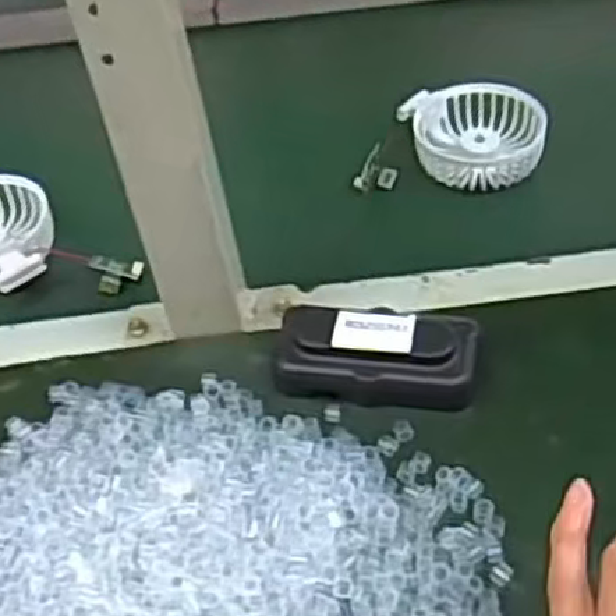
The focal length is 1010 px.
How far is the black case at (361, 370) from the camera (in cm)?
53.2
